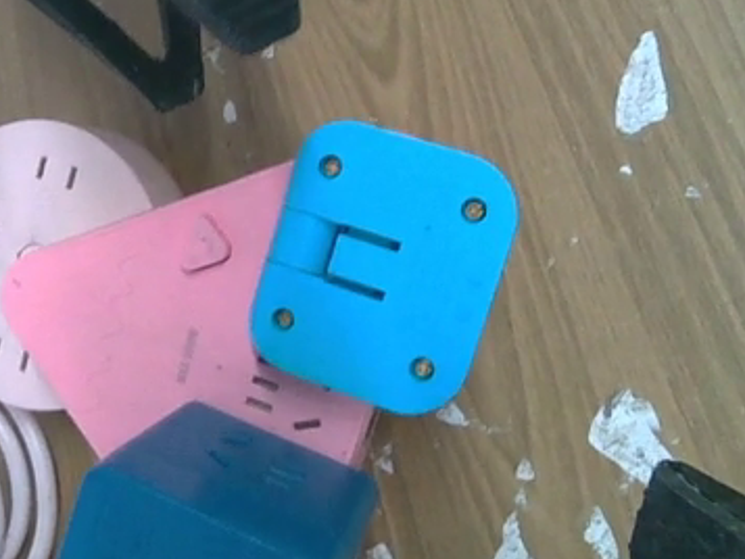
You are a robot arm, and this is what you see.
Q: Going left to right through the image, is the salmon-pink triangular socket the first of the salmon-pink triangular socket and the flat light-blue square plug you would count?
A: yes
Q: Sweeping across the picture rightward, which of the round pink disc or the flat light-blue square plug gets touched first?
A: the round pink disc
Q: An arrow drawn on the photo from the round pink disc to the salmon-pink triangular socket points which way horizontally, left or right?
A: right
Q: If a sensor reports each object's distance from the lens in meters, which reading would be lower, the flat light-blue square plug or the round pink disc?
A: the flat light-blue square plug
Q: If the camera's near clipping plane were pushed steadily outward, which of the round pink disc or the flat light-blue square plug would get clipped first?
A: the flat light-blue square plug
